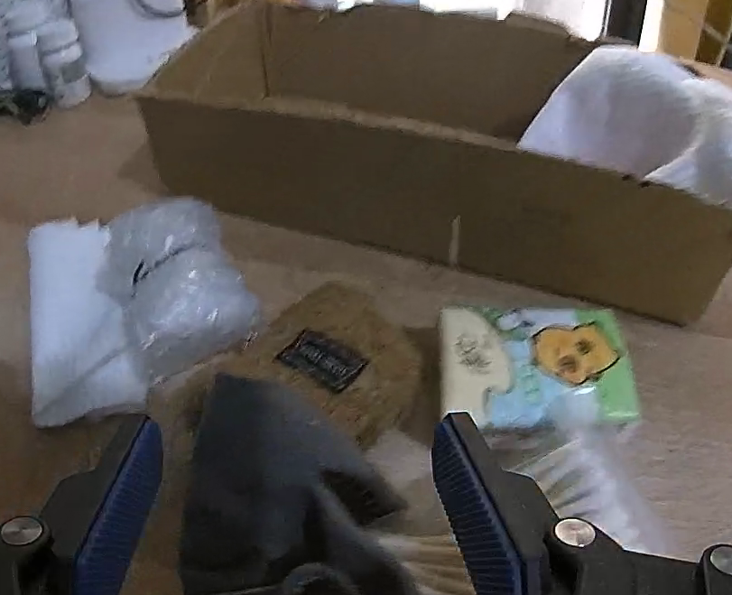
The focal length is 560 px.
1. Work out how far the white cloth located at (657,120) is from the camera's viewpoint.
Maybe 19.6cm.
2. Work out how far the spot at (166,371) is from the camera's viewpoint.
Maybe 17.6cm.
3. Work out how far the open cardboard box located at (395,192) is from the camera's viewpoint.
Maybe 20.9cm.
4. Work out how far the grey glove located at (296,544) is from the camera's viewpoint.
Maybe 12.3cm.
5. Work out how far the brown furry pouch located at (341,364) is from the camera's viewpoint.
Maybe 16.4cm.
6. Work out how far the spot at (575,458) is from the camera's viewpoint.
Maybe 14.0cm.
